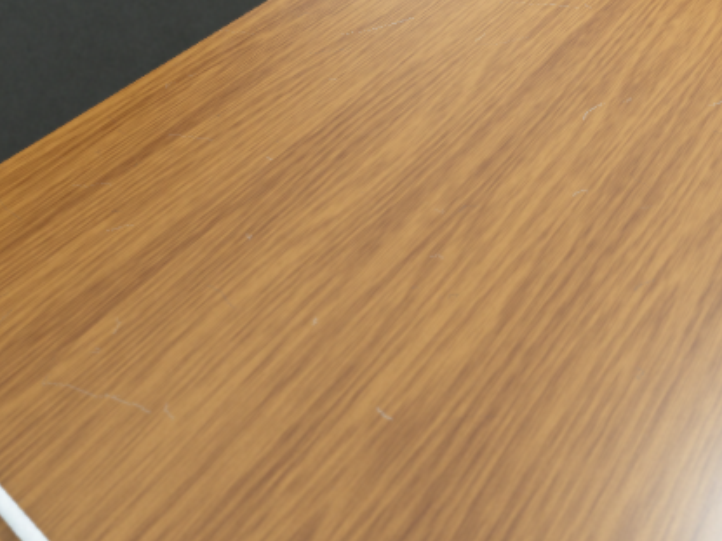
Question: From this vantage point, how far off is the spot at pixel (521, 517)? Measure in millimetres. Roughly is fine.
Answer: about 205mm

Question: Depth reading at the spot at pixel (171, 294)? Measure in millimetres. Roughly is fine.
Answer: about 280mm

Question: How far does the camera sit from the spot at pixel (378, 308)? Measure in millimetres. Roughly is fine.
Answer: about 268mm

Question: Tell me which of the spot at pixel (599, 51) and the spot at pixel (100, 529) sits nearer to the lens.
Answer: the spot at pixel (100, 529)

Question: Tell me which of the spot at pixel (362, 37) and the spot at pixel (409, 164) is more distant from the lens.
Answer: the spot at pixel (362, 37)

